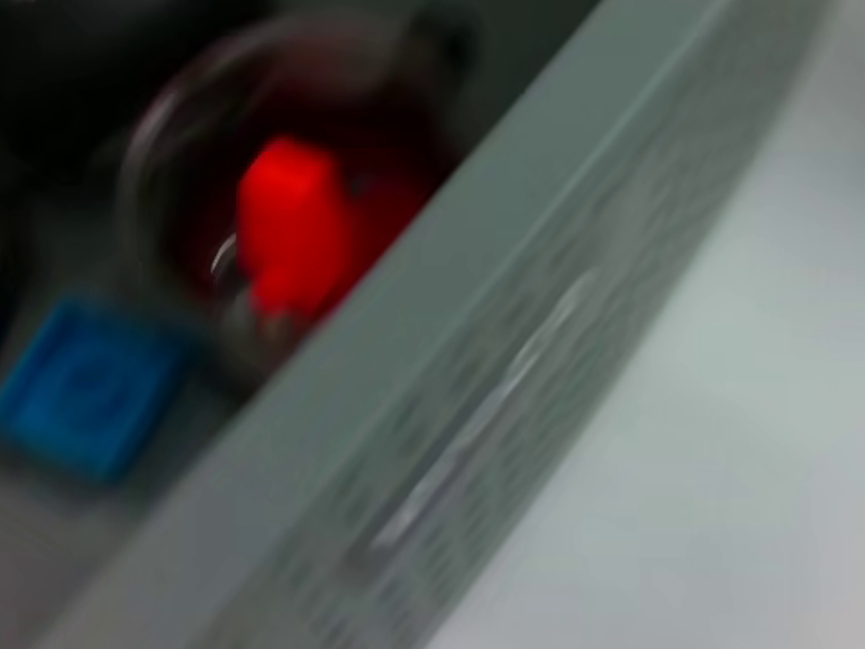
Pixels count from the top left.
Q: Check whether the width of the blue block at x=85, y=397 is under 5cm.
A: Yes.
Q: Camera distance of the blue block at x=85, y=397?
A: About 26.0cm from the camera.
